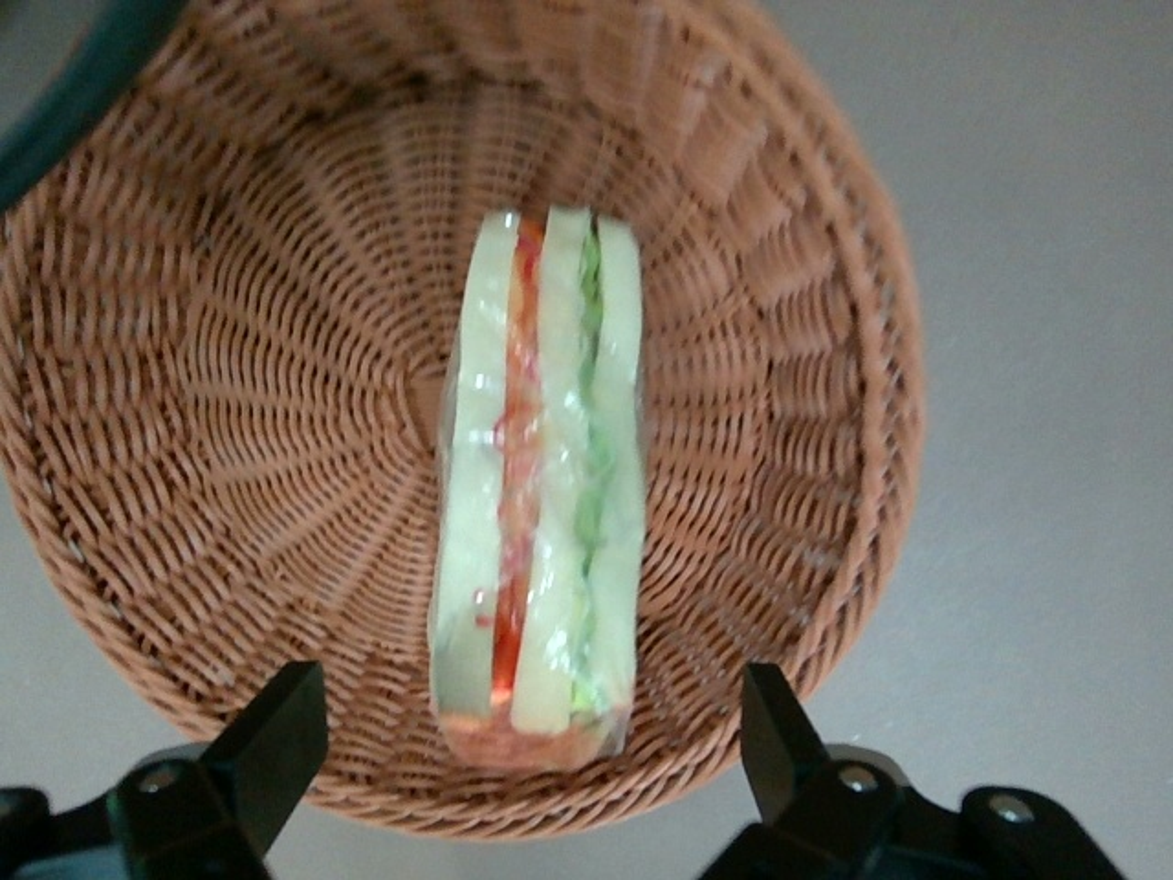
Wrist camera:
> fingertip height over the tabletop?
115 millimeters
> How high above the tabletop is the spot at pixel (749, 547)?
20 millimeters
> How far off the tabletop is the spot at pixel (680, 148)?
21 millimeters
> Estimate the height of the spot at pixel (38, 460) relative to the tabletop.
46 millimeters
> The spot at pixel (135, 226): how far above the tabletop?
27 millimeters
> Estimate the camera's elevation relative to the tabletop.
260 millimeters
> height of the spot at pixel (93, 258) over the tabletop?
34 millimeters
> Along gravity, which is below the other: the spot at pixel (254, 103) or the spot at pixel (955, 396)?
the spot at pixel (955, 396)
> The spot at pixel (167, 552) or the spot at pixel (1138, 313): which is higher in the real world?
the spot at pixel (167, 552)
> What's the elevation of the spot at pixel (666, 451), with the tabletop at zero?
17 millimeters
